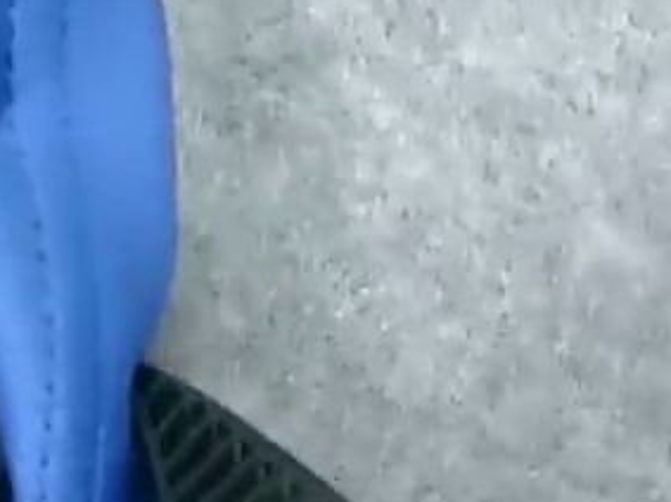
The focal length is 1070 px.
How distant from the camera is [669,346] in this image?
0.201 meters

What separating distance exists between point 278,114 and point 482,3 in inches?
1.76

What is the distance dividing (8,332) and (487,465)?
9.8 cm

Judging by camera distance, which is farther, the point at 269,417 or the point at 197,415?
the point at 269,417

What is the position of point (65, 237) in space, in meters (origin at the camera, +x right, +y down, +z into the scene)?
(-0.030, -0.001, 0.117)

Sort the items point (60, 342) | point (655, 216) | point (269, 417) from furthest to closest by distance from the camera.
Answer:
point (655, 216) > point (269, 417) > point (60, 342)

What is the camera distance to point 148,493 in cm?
11.5

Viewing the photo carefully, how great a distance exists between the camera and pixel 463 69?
196mm

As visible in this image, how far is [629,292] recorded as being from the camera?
200 mm

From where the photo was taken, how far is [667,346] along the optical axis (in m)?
0.201

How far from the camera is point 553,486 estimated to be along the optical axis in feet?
0.619

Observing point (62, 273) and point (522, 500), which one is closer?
point (62, 273)

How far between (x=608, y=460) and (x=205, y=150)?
0.283ft

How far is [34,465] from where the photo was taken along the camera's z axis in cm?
11.1

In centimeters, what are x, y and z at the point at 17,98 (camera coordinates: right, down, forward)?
(-3.6, -1.7, 11.8)

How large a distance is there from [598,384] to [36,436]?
113 mm

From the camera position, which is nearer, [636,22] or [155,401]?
[155,401]

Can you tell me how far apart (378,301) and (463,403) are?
0.022m

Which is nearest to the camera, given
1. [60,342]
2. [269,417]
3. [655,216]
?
[60,342]

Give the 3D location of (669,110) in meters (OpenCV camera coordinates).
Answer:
(0.060, -0.026, 0.209)

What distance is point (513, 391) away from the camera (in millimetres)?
189

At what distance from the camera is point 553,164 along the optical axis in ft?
0.653

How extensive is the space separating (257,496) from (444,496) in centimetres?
7.9
